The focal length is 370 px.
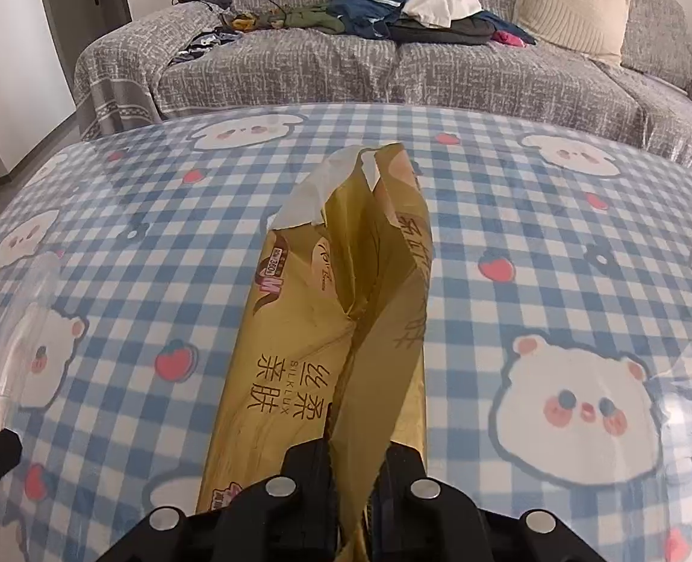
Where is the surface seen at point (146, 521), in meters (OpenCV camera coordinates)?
(-0.043, 0.049, 0.058)

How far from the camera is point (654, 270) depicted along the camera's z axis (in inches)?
8.15

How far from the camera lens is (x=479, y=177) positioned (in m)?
0.273

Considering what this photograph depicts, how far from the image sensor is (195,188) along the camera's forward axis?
283 mm

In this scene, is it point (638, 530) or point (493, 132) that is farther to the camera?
point (493, 132)

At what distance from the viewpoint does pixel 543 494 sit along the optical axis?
4.87 inches

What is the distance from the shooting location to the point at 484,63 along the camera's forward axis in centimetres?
70.7

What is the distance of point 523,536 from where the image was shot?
0.055 metres

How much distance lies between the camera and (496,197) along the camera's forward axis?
0.838 feet

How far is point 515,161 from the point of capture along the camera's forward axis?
0.292 m

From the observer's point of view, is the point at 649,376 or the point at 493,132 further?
the point at 493,132

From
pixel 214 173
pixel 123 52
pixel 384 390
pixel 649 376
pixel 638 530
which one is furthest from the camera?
pixel 123 52

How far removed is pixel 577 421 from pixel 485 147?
0.251 meters

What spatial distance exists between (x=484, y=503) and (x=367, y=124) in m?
0.325

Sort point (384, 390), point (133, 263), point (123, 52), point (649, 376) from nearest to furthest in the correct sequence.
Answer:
1. point (384, 390)
2. point (649, 376)
3. point (133, 263)
4. point (123, 52)

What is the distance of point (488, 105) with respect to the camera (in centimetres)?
76.4

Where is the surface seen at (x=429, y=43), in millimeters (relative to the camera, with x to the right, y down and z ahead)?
(197, -598, 771)

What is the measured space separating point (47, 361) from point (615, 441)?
1.093 ft

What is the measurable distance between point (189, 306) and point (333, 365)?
106 mm

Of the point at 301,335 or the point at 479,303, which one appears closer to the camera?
the point at 301,335

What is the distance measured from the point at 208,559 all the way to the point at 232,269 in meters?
0.178

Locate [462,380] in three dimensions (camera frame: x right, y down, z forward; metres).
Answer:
(0.055, 0.046, 0.164)

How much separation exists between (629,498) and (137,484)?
235 millimetres
